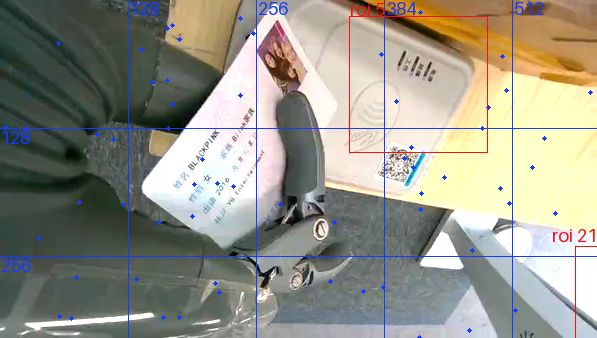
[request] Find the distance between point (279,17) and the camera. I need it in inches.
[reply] About 4.8 inches.
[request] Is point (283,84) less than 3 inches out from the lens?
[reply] no
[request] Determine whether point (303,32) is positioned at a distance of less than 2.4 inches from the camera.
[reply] no
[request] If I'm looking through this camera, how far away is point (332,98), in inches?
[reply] Somewhere near 5.8 inches.
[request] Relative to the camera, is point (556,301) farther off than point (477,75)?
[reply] yes
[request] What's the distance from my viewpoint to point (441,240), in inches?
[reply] Approximately 49.3 inches.
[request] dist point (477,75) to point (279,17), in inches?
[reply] Best guess: 5.6 inches.
